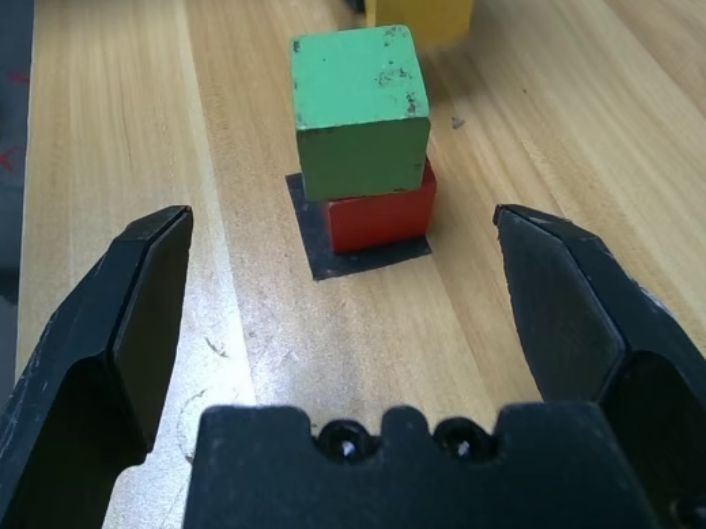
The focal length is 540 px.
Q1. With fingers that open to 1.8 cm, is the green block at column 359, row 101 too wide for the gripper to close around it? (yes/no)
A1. yes

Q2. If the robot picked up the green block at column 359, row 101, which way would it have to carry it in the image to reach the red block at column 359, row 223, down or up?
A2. down

